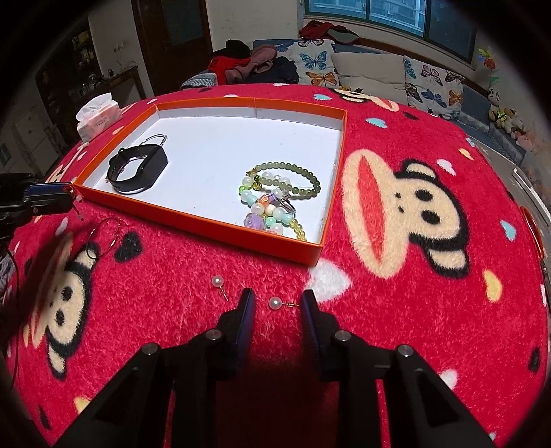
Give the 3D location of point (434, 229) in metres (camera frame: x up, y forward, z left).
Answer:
(0.008, 0.146, -0.138)

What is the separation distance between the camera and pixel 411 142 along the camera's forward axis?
8.59 inches

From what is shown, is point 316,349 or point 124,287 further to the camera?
point 124,287

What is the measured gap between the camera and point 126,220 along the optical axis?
16.8cm

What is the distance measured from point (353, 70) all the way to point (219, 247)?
67.10 inches

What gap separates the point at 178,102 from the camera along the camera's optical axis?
0.251m

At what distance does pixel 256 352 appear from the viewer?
110mm

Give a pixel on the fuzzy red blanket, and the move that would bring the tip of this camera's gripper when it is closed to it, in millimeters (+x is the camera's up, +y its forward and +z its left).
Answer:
(395, 326), offset (-20, -19, -75)

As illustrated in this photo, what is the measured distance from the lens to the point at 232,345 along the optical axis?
74 mm

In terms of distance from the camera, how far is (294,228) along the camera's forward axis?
151 millimetres

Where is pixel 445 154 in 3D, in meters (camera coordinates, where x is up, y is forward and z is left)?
(0.116, 0.207, -0.237)

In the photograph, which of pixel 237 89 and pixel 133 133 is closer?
pixel 133 133

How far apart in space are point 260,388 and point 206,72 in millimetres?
1543

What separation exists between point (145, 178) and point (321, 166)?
0.174 m

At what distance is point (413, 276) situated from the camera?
12.8 centimetres

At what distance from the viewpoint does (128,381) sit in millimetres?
46

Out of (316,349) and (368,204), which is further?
(368,204)

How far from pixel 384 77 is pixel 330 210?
1.720 m
